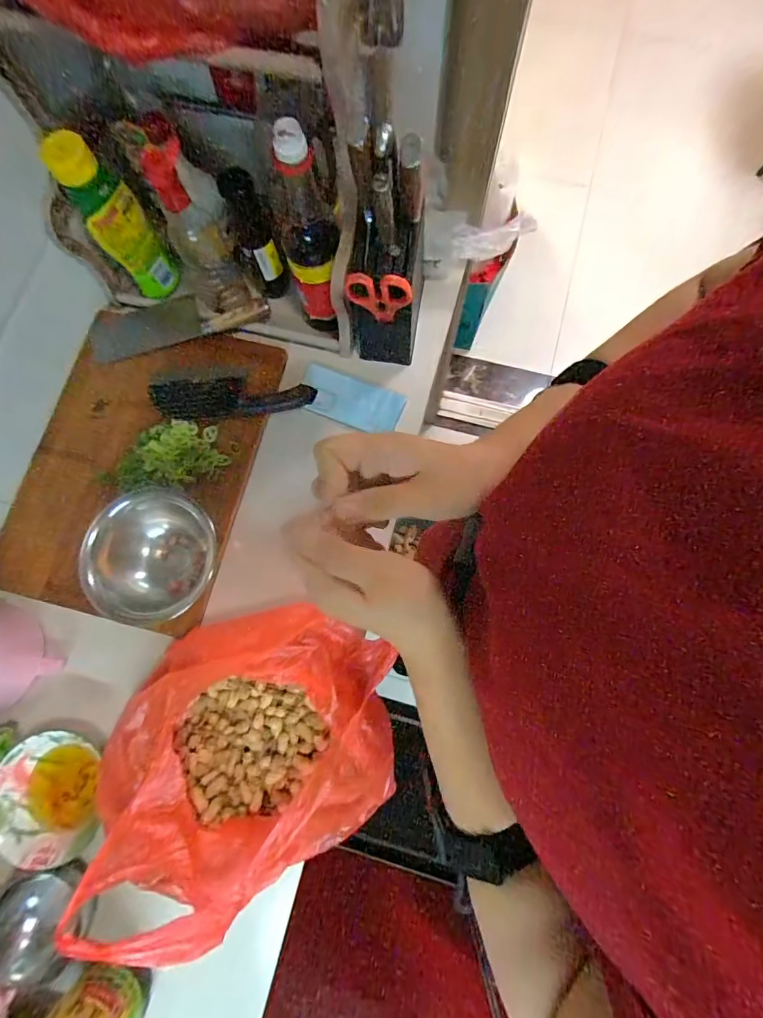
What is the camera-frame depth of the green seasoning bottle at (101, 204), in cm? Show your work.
Edge pixels: (56, 129), (165, 299)
Actual size parallel to the image plane ≈ 28.6 cm
Apparent size = sqrt((165 - 56)^2 + (299 - 129)^2) = 202 px
Focal length ≈ 430 px
Depth = focal length * actual size / apparent size = 430 * 28.6 / 202 = 60.9 cm
